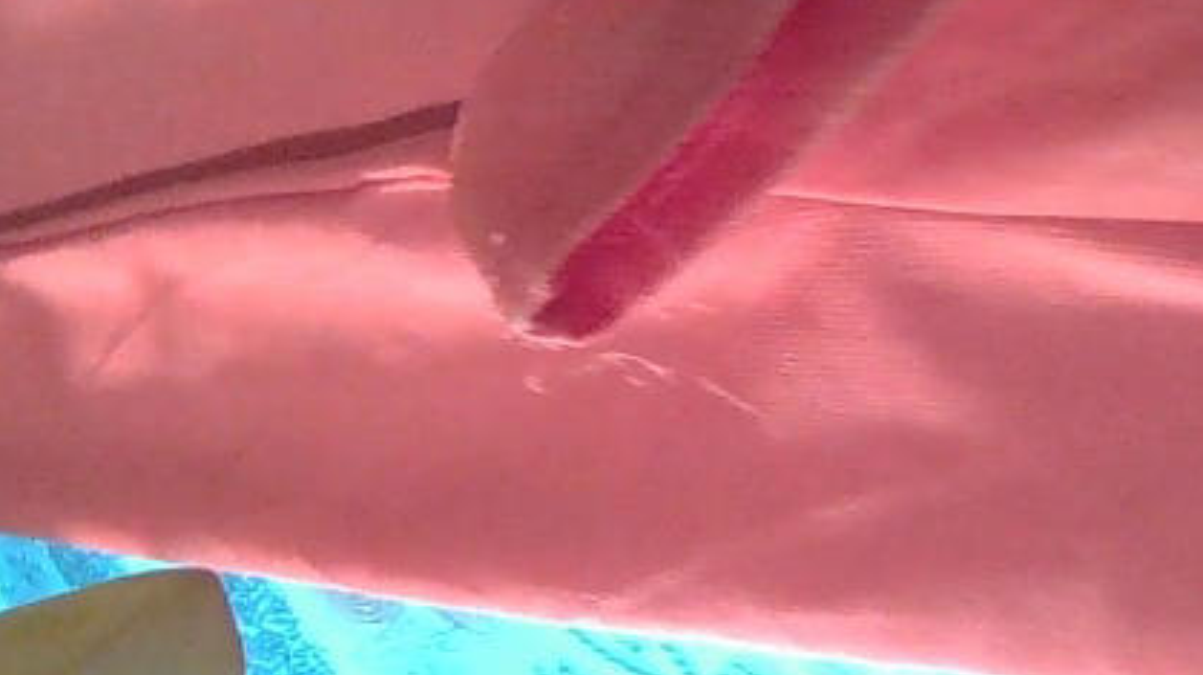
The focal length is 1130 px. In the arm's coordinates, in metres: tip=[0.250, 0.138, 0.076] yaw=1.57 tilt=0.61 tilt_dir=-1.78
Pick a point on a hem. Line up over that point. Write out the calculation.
Hem: pixel (983, 455)
Where the gripper would land: (1051, 331)
Error right in the picture ≈ -0.008 m
Error up in the picture ≈ -0.021 m
Picture right, in the arm's axes = (cos(yaw), sin(yaw)) = (cos(1.57), sin(1.57)) = (0.001, 1.000)
Picture up, in the arm's axes = (-sin(yaw), cos(yaw)) = (-1.000, 0.001)
Move = error right × picture right + error up × picture up = -0.008 × (0.001, 1.000) + (-0.021) × (-1.000, 0.001) = (0.021, -0.008) m
New position = tip + move = (0.250, 0.138) + (0.021, -0.008) = (0.271, 0.130) m
Distance to move = √(0.021² + (-0.008)²) = 0.022 m
Already lined up (within 0.02 m)? 0.022 ≥ 0.02, so no
